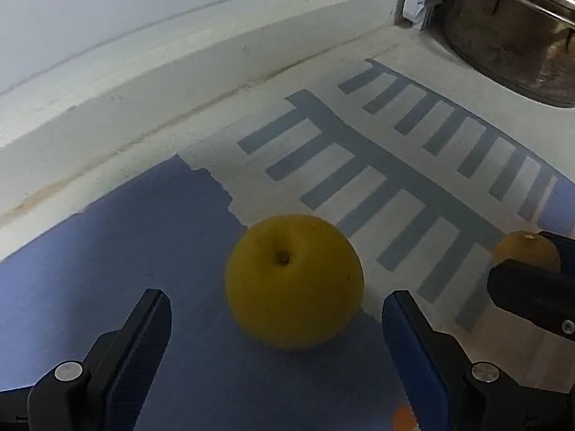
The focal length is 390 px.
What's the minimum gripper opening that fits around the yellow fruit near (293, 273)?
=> ~46mm
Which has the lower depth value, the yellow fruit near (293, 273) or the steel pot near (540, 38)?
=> the yellow fruit
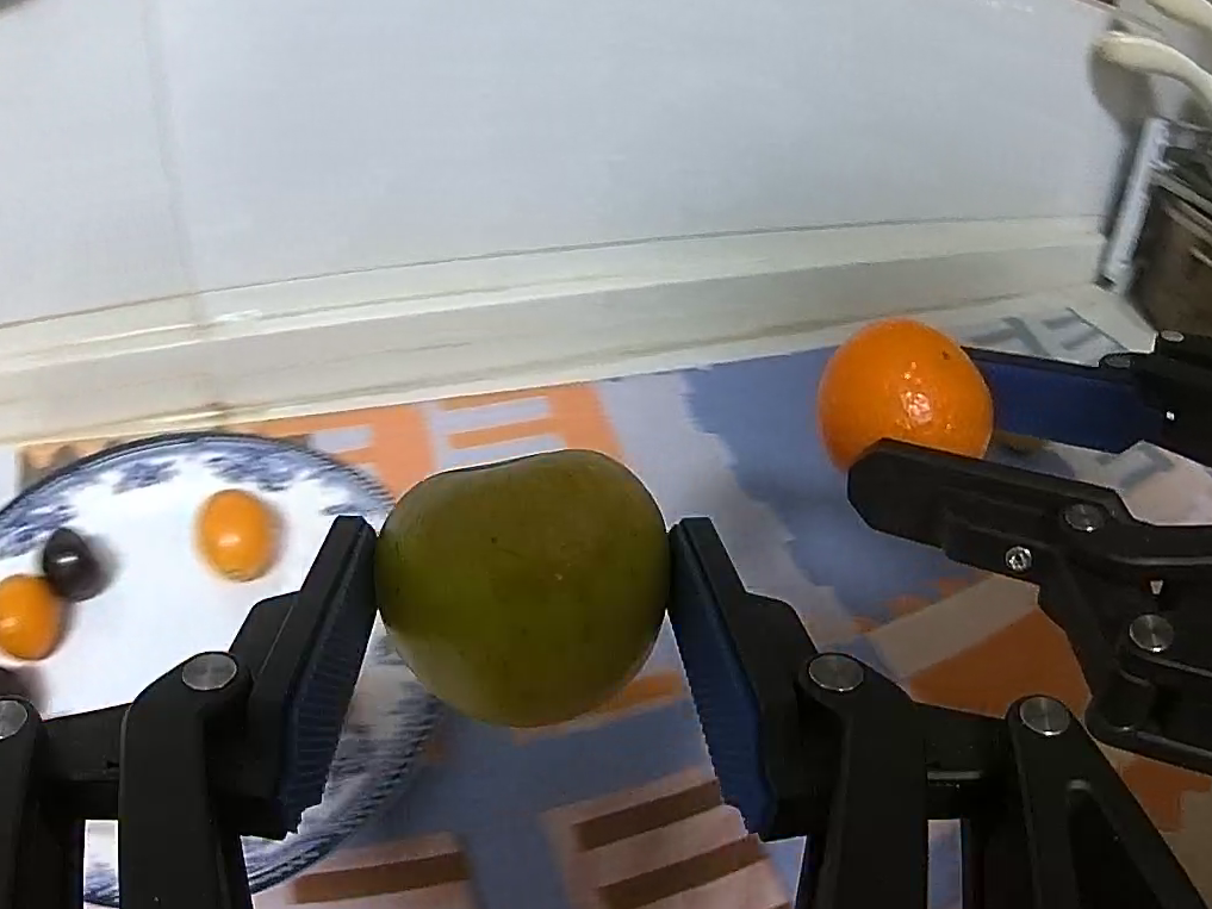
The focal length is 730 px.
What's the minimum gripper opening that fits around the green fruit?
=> ~46mm
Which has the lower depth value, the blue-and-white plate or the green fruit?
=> the green fruit
